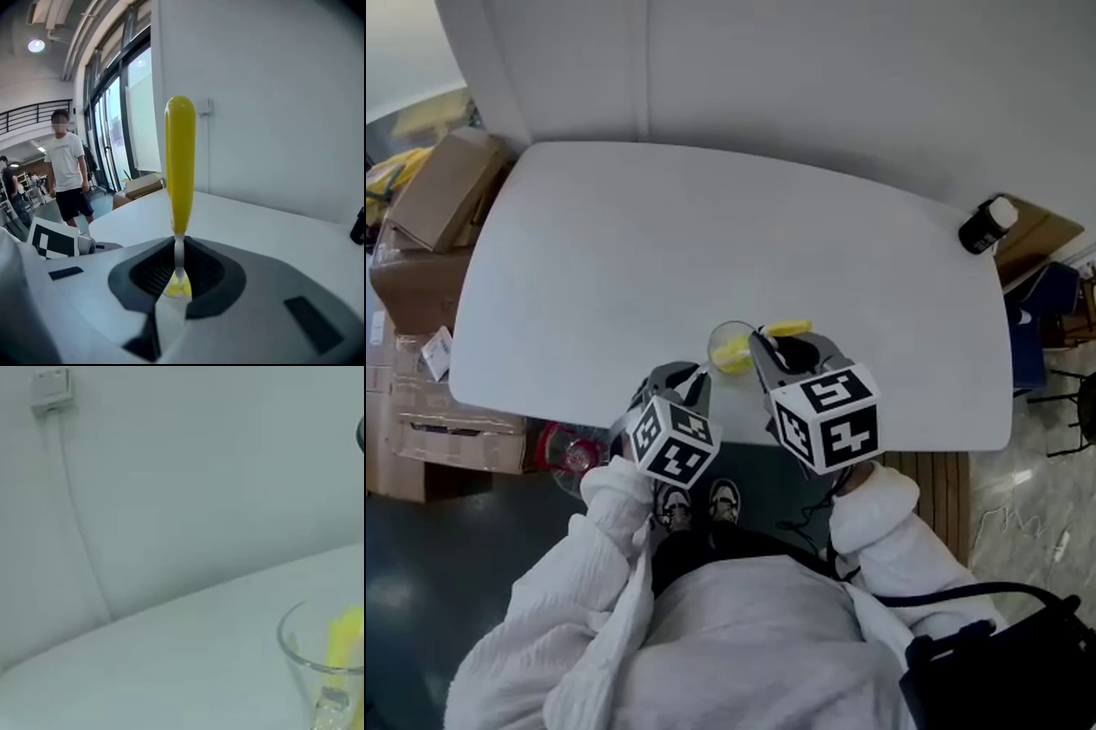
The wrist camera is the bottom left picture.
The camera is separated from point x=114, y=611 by 59 centimetres.
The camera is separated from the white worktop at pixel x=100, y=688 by 32 centimetres.
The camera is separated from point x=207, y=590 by 56 centimetres.
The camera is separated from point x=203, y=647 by 33 centimetres.
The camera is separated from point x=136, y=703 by 27 centimetres.
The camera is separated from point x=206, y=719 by 20 centimetres.
